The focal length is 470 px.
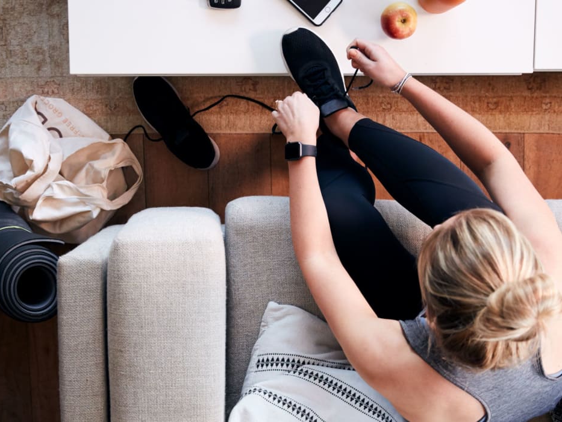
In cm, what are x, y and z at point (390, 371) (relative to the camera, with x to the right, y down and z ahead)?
(18, 26, 77)

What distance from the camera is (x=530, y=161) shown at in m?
1.49

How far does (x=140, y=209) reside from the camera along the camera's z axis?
147 centimetres

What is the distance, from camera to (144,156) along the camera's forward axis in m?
1.46

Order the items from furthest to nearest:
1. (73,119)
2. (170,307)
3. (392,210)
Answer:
(73,119) → (392,210) → (170,307)

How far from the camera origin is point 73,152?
130 cm

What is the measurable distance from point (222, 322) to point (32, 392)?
84cm

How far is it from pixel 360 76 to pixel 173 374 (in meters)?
0.99

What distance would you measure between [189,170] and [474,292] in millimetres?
1025

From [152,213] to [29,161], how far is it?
364 mm

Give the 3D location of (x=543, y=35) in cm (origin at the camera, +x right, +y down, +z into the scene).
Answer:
(63, -42, 111)

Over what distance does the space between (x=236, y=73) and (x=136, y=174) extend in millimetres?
522

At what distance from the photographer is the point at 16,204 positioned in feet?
4.15

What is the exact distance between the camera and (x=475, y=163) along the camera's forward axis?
3.38ft

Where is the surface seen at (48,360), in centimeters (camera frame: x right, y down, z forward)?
(-71, 46, 145)

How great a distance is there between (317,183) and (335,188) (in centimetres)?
11

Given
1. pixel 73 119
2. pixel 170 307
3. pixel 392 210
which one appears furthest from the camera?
pixel 73 119

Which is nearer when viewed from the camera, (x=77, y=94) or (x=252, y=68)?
(x=252, y=68)

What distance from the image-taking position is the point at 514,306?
0.61m

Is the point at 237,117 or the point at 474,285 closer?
the point at 474,285

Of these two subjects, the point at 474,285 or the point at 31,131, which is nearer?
the point at 474,285

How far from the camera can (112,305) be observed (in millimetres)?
982

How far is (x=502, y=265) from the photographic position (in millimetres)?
628
